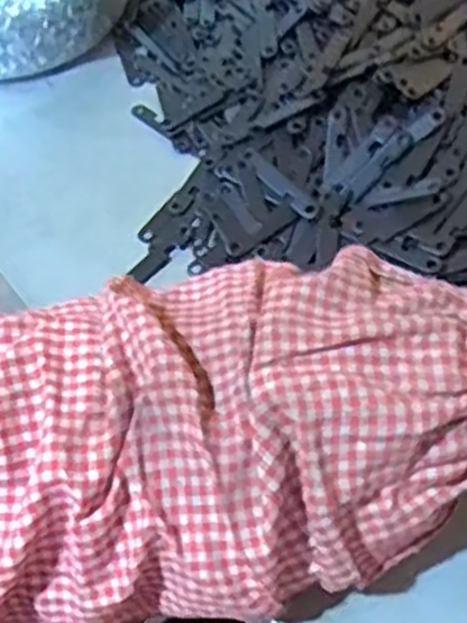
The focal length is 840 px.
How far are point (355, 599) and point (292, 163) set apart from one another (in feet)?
0.640

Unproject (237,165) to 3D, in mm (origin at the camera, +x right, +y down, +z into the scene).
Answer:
(1, -67, 393)

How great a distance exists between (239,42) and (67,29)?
0.091 metres

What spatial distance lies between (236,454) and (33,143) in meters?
0.246

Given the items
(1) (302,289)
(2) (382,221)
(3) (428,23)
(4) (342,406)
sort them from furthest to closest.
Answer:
(3) (428,23) > (2) (382,221) > (1) (302,289) > (4) (342,406)

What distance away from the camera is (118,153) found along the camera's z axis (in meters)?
0.422

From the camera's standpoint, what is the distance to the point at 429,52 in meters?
0.413

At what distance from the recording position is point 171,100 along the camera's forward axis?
1.444 feet

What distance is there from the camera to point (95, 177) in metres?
0.411

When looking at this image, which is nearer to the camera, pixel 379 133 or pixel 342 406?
pixel 342 406

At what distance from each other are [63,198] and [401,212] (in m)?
0.156

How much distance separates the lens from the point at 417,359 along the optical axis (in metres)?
0.249

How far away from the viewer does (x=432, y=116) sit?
15.43 inches

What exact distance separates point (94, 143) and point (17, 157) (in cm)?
4.0

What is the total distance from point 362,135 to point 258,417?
197mm

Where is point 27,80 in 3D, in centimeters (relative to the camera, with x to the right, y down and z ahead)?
(-11.1, -12.5, 45.1)

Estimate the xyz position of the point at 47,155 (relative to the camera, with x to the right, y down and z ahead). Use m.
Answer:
(-0.094, -0.079, 0.421)

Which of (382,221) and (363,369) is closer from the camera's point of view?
(363,369)

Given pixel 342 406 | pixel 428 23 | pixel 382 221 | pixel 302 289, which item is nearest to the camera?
pixel 342 406

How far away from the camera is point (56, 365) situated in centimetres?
26.0

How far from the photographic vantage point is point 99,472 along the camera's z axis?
24.6 cm

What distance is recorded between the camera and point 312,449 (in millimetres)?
233

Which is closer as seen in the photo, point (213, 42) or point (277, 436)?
point (277, 436)
